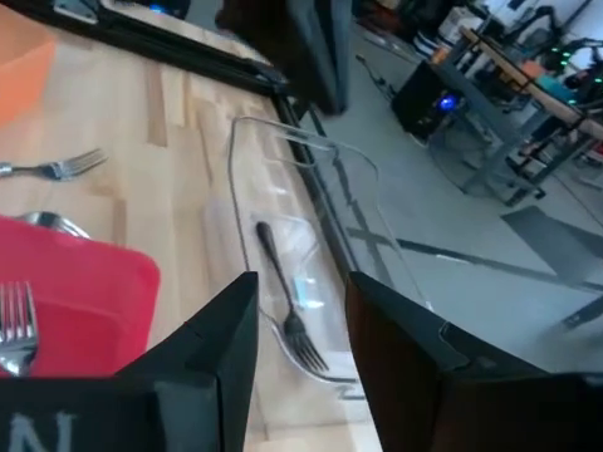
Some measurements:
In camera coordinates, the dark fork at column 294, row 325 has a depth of 37.0 cm.
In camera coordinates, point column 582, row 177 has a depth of 529.3 cm.
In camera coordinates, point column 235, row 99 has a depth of 61.7 cm.
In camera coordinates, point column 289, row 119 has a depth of 63.7 cm.
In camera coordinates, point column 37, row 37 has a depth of 37.7 cm.
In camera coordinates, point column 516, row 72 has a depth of 306.0 cm.
